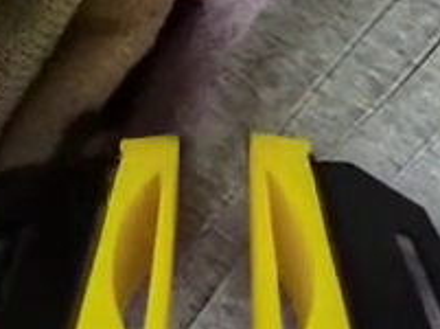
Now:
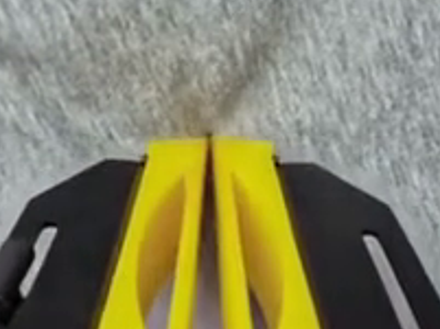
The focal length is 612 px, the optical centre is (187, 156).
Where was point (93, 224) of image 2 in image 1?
on the gripper
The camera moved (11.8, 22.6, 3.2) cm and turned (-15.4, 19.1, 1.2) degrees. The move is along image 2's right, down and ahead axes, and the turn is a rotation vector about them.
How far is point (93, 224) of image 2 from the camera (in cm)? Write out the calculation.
Same point in image 1: it moves with the camera, so can't triangulate
Estimated depth ≈ 10.1 cm
